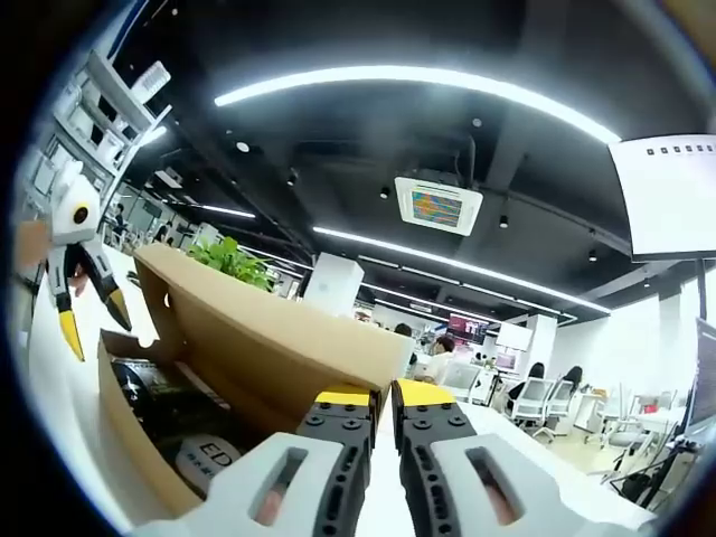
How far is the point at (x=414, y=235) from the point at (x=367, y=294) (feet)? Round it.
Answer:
I'd say 7 feet.
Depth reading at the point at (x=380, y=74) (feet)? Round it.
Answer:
About 4 feet.
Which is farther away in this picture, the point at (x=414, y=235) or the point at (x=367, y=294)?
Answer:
The point at (x=367, y=294) is further.
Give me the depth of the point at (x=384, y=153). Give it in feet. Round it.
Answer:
I'd say 8 feet.
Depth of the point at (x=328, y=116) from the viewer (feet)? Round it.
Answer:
Roughly 7 feet.
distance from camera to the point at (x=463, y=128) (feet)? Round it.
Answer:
Close to 6 feet.
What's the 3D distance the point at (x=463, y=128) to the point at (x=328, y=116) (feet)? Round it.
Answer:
Best guess: 5 feet.
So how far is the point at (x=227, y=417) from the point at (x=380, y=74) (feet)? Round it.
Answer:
Straight line: 6 feet.
